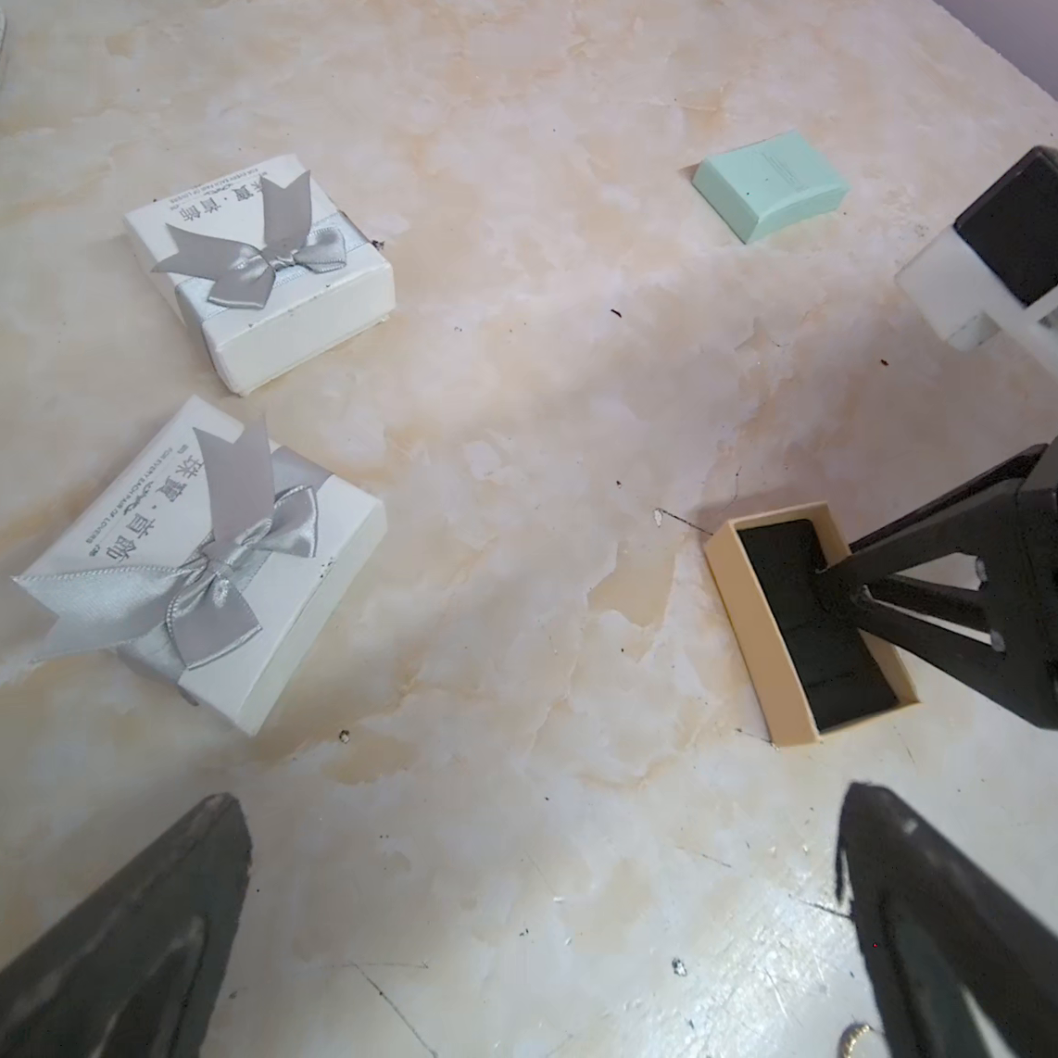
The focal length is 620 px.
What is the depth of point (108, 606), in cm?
17.0
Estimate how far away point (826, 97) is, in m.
0.44
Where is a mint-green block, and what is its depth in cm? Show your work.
Pixel: (768, 183)
Edges: (755, 144), (786, 225)
Size in pixels = sqrt((786 - 755)**2 + (225 - 144)**2) = 87 px
Real size ~ 5.1 cm
Distance from the camera = focal length * real size / size in pixels = 620 * 5.1 / 87 = 36.3 cm
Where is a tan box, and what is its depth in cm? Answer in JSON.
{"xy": [793, 727], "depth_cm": 22.5}
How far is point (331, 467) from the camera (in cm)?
24.6
